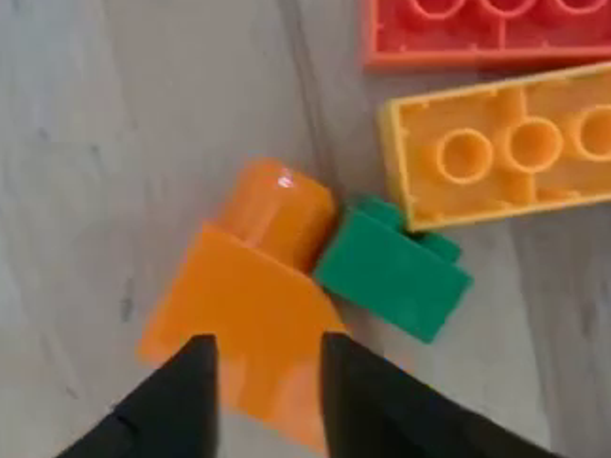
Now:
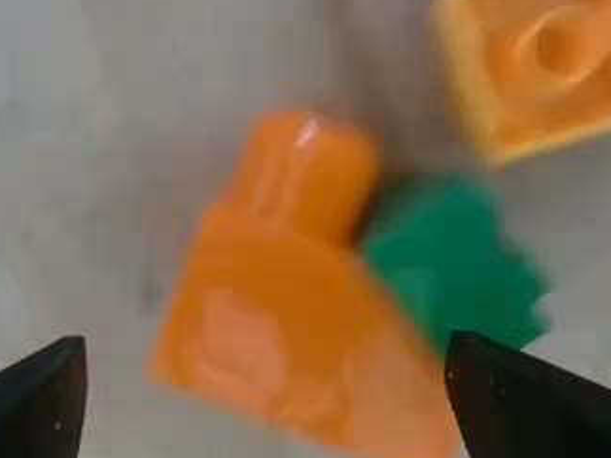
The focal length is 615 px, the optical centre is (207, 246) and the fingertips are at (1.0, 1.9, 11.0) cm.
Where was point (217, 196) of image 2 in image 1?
[204, 227]
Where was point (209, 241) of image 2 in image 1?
[198, 253]
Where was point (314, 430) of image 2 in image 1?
[261, 412]
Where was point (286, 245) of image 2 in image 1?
[256, 260]
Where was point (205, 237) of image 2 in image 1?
[195, 250]
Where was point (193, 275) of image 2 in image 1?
[183, 280]
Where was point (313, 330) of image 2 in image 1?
[269, 331]
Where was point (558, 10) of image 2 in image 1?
[462, 129]
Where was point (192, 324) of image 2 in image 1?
[179, 320]
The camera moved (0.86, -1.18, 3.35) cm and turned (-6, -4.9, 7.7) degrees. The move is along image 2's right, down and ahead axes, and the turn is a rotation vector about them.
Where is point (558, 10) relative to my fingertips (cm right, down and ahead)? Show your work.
In image 1: (462, 129)
Lens distortion: too large to triangulate
Estimated depth ≈ 10.2 cm
Right of the camera = (x − centre x) × depth ÷ focal length = (558 − 207) × 10.2 ÷ 615 = 5.8 cm
Down from the camera = (y − centre y) × depth ÷ focal length = (10 − 246) × 10.2 ÷ 615 = -3.9 cm
From the fingertips = (right, down, depth) − fingertips = (5.8, -3.9, 10.2) − (1.0, 1.9, 11.0) = (4.8, -5.8, -0.8) cm
If I closed now, would that point be between the fingertips? no
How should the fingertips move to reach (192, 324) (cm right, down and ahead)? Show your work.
In image 1: (179, 320)
Lens distortion: small
Corrected for the turn = (179, 320) rotated by (6, 4.9, -7.7) degrees = (237, 255)
Shift in y = 255 − 324 = -69 px
Pixels from centre = 255 − 246 = 9 px
Depth = (focal length × move down − pixels from centre × move ahead) ÷ shift = (615 × (-1.18) − 9 × 3.35) ÷ (-69) = (-725.7 − 30.15) ÷ (-69) = -755.85 ÷ (-69) = 11.0 cm
Right of the camera = (x − centre x) × depth ÷ focal length = (192 − 207) × 11.0 ÷ 615 = -0.3 cm
Down from the camera = (y − centre y) × depth ÷ focal length = (324 − 246) × 11.0 ÷ 615 = 1.4 cm
From the fingertips = (right, down, depth) − fingertips = (-0.3, 1.4, 11.0) − (1.0, 1.9, 11.0) = (-1.3, -0.5, 0.0) cm
If I closed now, would that point be between the fingertips? yes
